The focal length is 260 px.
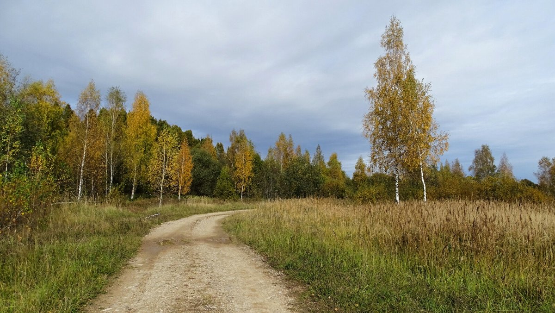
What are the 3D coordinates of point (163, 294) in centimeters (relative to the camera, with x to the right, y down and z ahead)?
(-209, 252, 473)

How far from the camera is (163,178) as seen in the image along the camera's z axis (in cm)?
2512

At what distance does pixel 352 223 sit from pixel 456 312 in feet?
19.6

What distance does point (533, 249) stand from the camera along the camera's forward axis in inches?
221

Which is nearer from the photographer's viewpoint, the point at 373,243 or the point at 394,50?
the point at 373,243

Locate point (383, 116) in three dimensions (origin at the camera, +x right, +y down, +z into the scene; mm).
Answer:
(7957, -2977, 19531)

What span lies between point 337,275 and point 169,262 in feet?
14.5

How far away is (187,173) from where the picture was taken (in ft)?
116

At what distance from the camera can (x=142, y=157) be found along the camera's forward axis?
3014cm

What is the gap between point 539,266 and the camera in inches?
203

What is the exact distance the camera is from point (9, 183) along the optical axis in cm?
814

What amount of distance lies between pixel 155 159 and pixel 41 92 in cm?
1950

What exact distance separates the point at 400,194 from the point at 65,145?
119ft

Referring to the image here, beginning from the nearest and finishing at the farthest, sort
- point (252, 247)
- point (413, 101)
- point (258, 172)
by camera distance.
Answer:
point (252, 247) → point (413, 101) → point (258, 172)

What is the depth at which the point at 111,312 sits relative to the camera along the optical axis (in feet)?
13.3

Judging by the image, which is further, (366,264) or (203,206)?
(203,206)

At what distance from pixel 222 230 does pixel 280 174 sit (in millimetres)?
30131

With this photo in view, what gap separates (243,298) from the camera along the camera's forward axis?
4.65 meters

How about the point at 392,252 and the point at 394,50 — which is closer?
the point at 392,252

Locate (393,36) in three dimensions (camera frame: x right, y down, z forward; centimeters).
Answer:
(914, -940, 2039)

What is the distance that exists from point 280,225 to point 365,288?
6.91m

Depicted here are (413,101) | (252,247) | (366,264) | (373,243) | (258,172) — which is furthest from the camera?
(258,172)

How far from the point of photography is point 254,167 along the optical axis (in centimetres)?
4678
